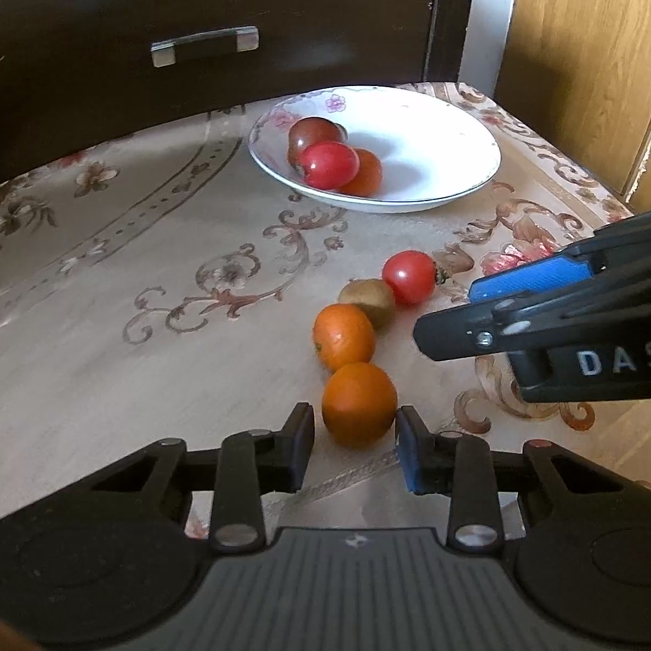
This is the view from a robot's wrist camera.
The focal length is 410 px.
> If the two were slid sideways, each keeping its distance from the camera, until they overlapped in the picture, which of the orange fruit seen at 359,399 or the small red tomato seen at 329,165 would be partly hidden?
The small red tomato.
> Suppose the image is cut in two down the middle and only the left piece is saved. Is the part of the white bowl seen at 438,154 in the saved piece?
No.
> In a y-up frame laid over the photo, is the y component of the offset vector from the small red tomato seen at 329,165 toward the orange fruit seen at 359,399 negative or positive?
Negative.
